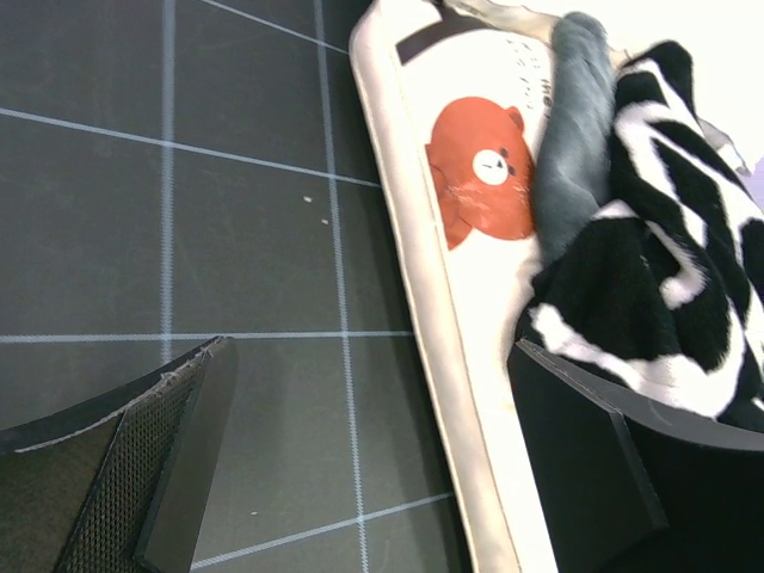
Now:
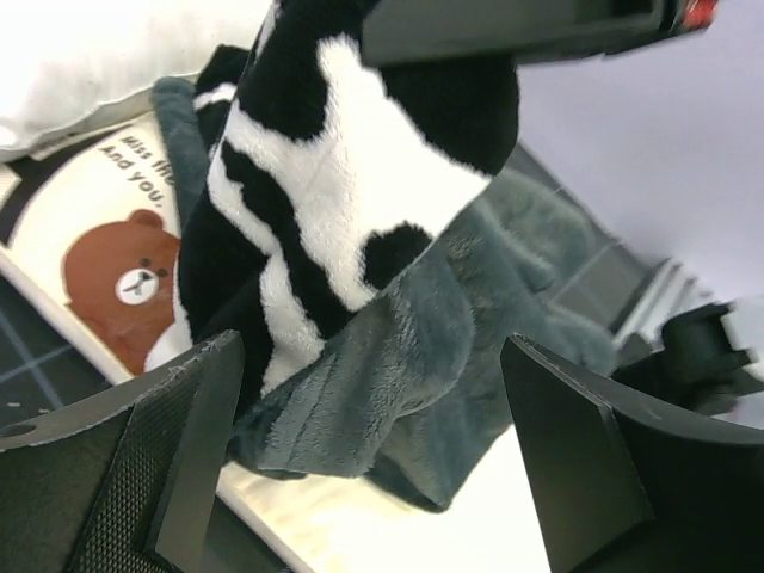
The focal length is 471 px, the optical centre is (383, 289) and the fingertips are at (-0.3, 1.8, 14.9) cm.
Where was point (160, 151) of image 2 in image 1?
[548, 72]
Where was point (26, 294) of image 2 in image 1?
[388, 113]
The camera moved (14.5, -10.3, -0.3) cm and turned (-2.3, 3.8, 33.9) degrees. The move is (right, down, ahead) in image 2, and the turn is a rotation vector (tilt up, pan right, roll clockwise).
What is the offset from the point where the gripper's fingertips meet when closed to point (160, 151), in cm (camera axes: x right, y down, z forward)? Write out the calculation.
Same point in image 1: (548, 72)
Lens distortion: small
With the camera's turn undone = (548, 72) rotated by (2.3, -3.8, -33.9) degrees = (364, 5)
Disparity in x = 364 - 160 = 204 px
Pixels from centre = 364 - 383 = -19 px
Depth = (focal length * move right - pixels from centre * move ahead) / disparity = (471 * 14.5 - (-19) * (-0.3)) / 204 = (6829.5 - 5.7) / 204 = 6823.8 / 204 = 33.5 cm
Right of the camera: about -16.0 cm
Down from the camera: about -9.9 cm
Offset = (right, down, depth) - fingertips = (-16.0, -9.9, 33.5) - (-0.3, 1.8, 14.9) = (-15.7, -11.7, 18.6) cm
Between the fingers? no
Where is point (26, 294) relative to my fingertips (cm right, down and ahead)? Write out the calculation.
Same point in image 1: (388, 113)
Lens distortion: small
With the camera's turn undone = (388, 113) rotated by (2.3, -3.8, -33.9) degrees = (251, 128)
Disparity in x = 251 - 26 = 225 px
Pixels from centre = 251 - 383 = -132 px
Depth = (focal length * move right - pixels from centre * move ahead) / disparity = (471 * 14.5 - (-132) * (-0.3)) / 225 = (6829.5 - 39.6) / 225 = 6789.9 / 225 = 30.2 cm
Right of the camera: about -23.2 cm
Down from the camera: about 0.3 cm
Offset = (right, down, depth) - fingertips = (-23.2, 0.3, 30.2) - (-0.3, 1.8, 14.9) = (-22.9, -1.5, 15.3) cm
Between the fingers? no
